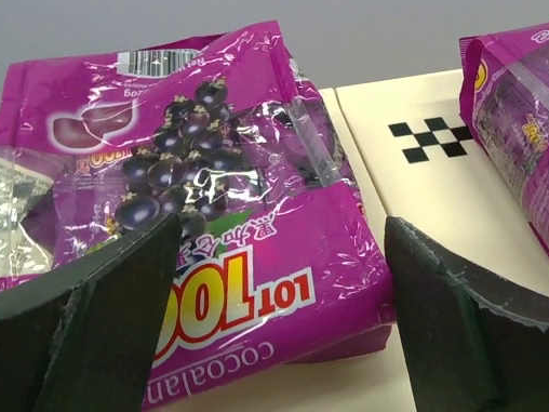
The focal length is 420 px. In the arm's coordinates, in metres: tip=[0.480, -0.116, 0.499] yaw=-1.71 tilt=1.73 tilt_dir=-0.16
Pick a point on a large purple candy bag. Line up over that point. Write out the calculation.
Large purple candy bag: at (221, 217)
Where the gripper would land: (280, 225)
Error right in the image ≈ -0.020 m
Error up in the image ≈ 0.000 m
Image right, in the arm's axes = (cos(yaw), sin(yaw)) = (cos(-1.71), sin(-1.71)) = (-0.139, -0.990)
Image up, in the arm's axes = (-sin(yaw), cos(yaw)) = (0.990, -0.139)
Move = error right * image right + error up * image up = -0.020 * (-0.139, -0.990) + 0.000 * (0.990, -0.139) = (0.003, 0.020) m
Goal = tip + move = (0.480, -0.116) + (0.003, 0.020) = (0.483, -0.096) m
Distance to move = sqrt(0.003^2 + 0.020^2) = 0.02022 m
Lined up before moving (within 0.02 m)? 0.02022 >= 0.02, so no
